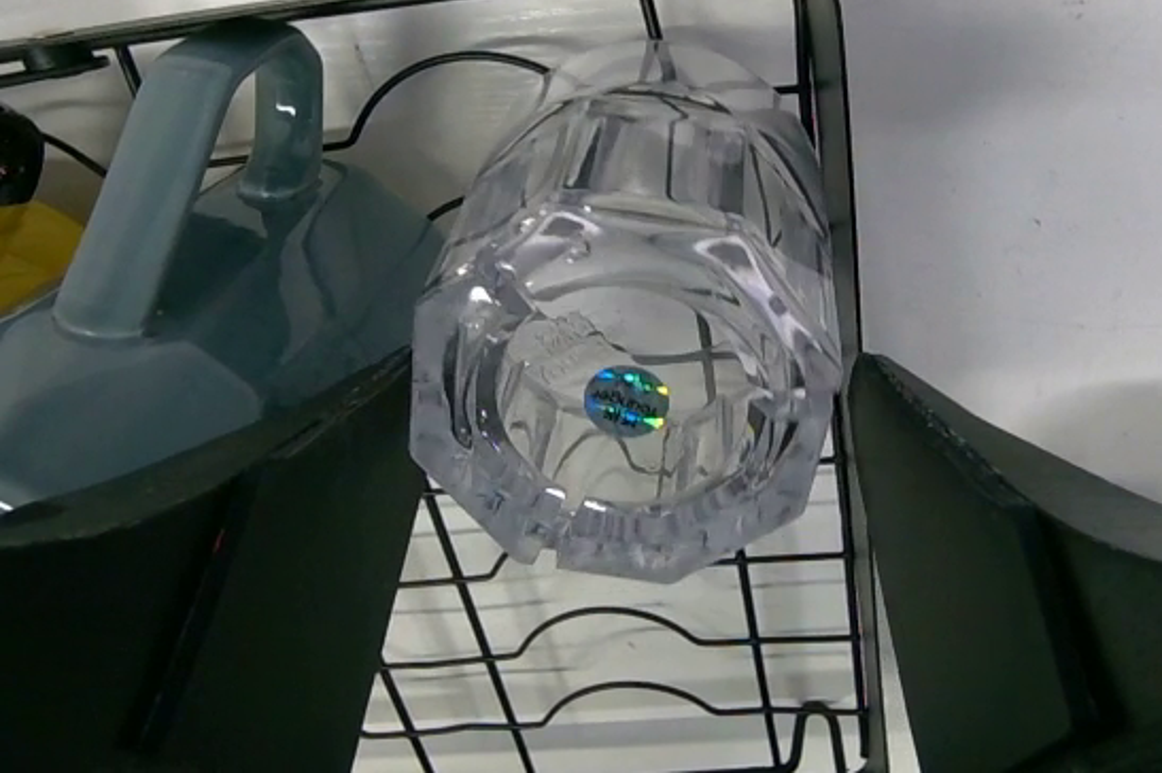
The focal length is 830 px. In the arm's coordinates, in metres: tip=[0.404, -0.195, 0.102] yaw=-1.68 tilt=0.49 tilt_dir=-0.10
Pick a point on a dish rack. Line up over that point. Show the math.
Dish rack: pixel (691, 676)
Spot straight below the gripper: (643, 367)
Error right in the picture ≈ 0.011 m
Error up in the picture ≈ -0.187 m
Picture right, in the arm's axes = (cos(yaw), sin(yaw)) = (cos(-1.68), sin(-1.68)) = (-0.109, -0.994)
Picture up, in the arm's axes = (-sin(yaw), cos(yaw)) = (0.994, -0.109)
Move = error right × picture right + error up × picture up = 0.011 × (-0.109, -0.994) + (-0.187) × (0.994, -0.109) = (-0.187, 0.009) m
New position = tip + move = (0.404, -0.195) + (-0.187, 0.009) = (0.217, -0.186) m
Distance to move = √((-0.187)² + 0.009²) = 0.187 m
Already lined up (within 0.02 m)? 0.187 ≥ 0.02, so no
